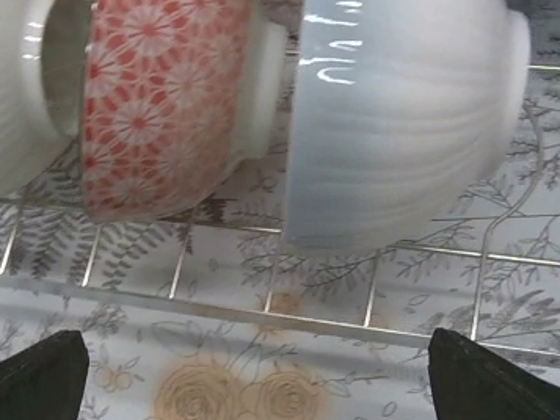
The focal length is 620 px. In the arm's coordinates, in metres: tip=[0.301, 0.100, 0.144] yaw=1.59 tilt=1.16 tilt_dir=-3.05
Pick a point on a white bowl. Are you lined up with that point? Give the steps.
White bowl: at (414, 47)
Spot straight below the gripper: (307, 391)
Error right in the picture ≈ 0.042 m
Error up in the picture ≈ 0.071 m
Picture right, in the arm's axes = (cos(yaw), sin(yaw)) = (cos(1.59), sin(1.59)) = (-0.019, 1.000)
Picture up, in the arm's axes = (-sin(yaw), cos(yaw)) = (-1.000, -0.019)
Move = error right × picture right + error up × picture up = 0.042 × (-0.019, 1.000) + 0.071 × (-1.000, -0.019) = (-0.072, 0.041) m
New position = tip + move = (0.301, 0.100) + (-0.072, 0.041) = (0.229, 0.141) m
Distance to move = √((-0.072)² + 0.041²) = 0.083 m
Lined up (within 0.02 m)? 0.083 ≥ 0.02, so no
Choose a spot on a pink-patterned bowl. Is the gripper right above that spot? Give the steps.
Pink-patterned bowl: at (185, 55)
Spot straight below the gripper: (307, 391)
Error right in the picture ≈ -0.020 m
Error up in the picture ≈ 0.084 m
Picture right, in the arm's axes = (cos(yaw), sin(yaw)) = (cos(1.59), sin(1.59)) = (-0.019, 1.000)
Picture up, in the arm's axes = (-sin(yaw), cos(yaw)) = (-1.000, -0.019)
Move = error right × picture right + error up × picture up = -0.020 × (-0.019, 1.000) + 0.084 × (-1.000, -0.019) = (-0.084, -0.022) m
New position = tip + move = (0.301, 0.100) + (-0.084, -0.022) = (0.217, 0.078) m
Distance to move = √((-0.084)² + (-0.022)²) = 0.087 m
Lined up (within 0.02 m)? 0.087 ≥ 0.02, so no
